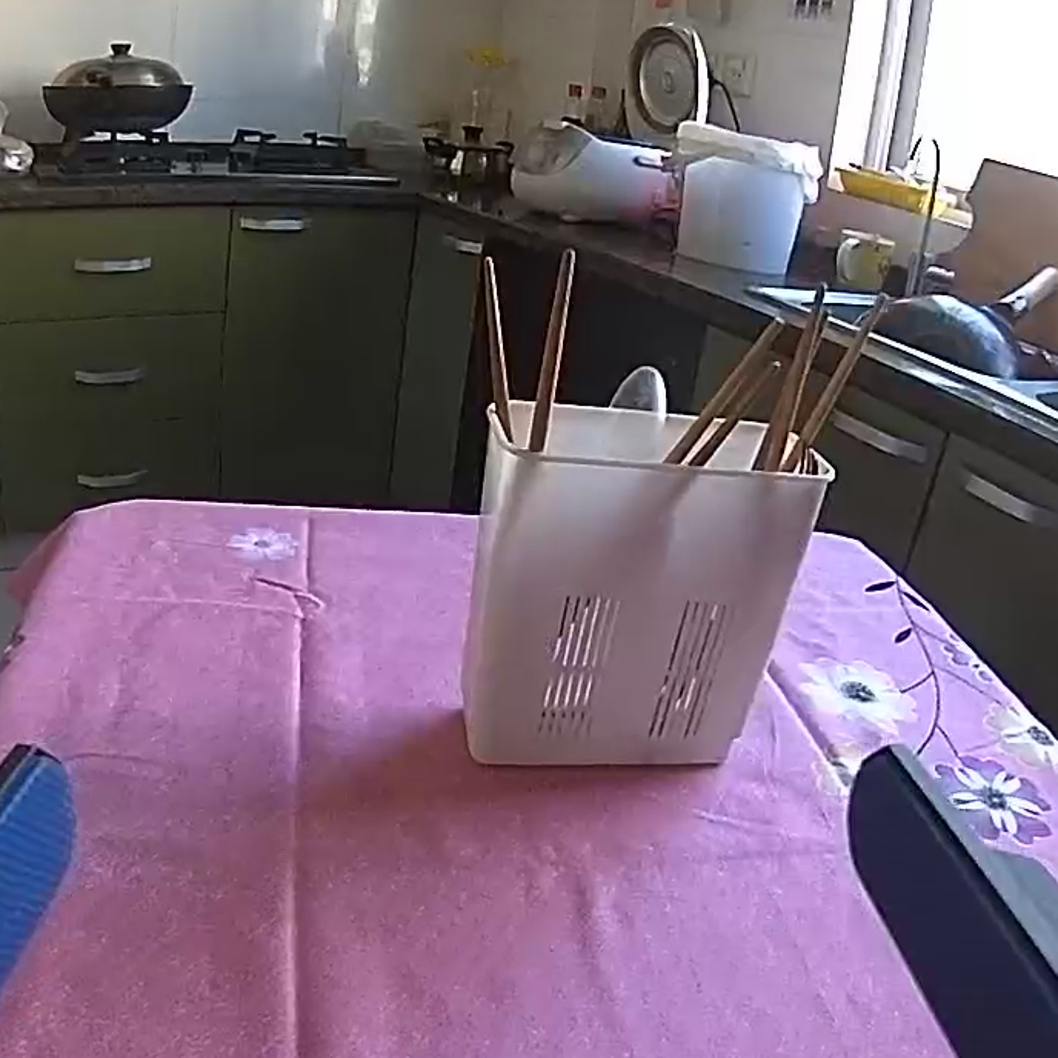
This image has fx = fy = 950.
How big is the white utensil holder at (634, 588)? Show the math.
Physical size: about 16.2 cm
Opposite edges: (630, 764), (661, 419)
Size in the image = sqrt((661 - 630)^2 + (764 - 419)^2) = 346 px
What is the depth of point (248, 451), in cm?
199.7
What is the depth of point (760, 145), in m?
1.340
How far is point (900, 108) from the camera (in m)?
1.612
